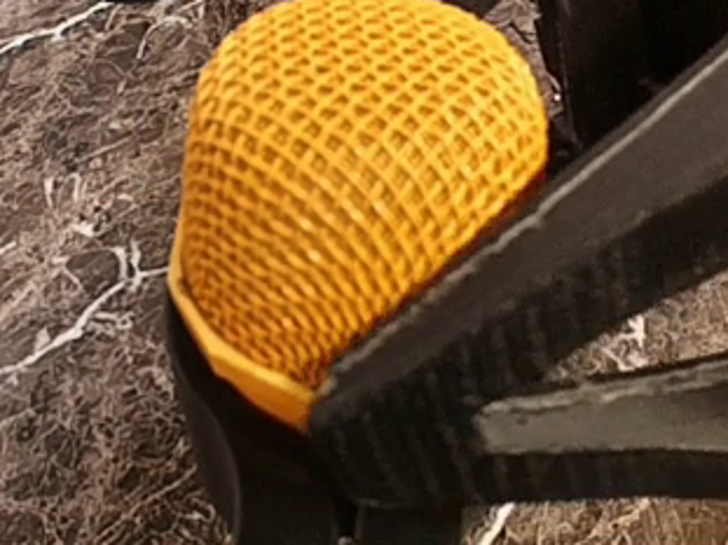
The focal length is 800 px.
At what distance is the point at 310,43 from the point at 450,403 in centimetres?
3.9

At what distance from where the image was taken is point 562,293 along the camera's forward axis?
0.071 metres

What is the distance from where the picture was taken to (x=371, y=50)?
7.8 centimetres

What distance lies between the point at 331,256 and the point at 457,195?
1.3cm

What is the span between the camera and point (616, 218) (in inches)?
2.68

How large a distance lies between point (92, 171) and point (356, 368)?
0.410 meters

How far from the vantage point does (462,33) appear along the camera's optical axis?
0.081m

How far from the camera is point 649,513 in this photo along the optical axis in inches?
13.19

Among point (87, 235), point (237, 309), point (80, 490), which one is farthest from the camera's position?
point (87, 235)

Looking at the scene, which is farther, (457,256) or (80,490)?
(80,490)

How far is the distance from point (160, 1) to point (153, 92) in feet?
0.373

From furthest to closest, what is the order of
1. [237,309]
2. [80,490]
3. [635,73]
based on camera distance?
[80,490] > [635,73] > [237,309]

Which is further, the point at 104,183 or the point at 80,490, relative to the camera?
the point at 104,183

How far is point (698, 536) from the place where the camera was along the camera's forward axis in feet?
1.075

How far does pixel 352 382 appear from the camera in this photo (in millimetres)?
80

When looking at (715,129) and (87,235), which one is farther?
(87,235)

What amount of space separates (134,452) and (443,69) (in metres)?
0.304

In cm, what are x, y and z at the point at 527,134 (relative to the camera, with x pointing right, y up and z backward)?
(1.7, 1.4, -7.9)

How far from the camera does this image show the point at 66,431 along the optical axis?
1.137 feet

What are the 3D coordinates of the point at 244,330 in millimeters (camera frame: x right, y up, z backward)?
(-13, -7, -88)

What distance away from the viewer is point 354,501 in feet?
0.285

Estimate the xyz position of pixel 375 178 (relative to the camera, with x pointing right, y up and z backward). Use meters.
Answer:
(0.001, 0.009, -0.074)

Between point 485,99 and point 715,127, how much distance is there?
0.075ft
